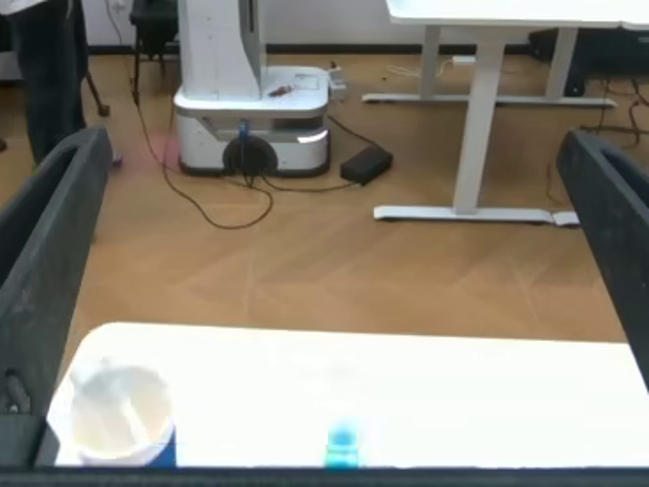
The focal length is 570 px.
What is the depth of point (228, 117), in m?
2.060
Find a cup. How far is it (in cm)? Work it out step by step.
Location: (120, 396)
Endpoints: (73, 412), (171, 412)
Apparent span = 171 - 73 = 98 px
True span ≈ 6.9 cm
Depth = focal length * true span / apparent span = 570 * 6.9 / 98 = 40.1 cm
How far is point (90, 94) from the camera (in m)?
2.887
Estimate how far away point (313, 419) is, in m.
0.484
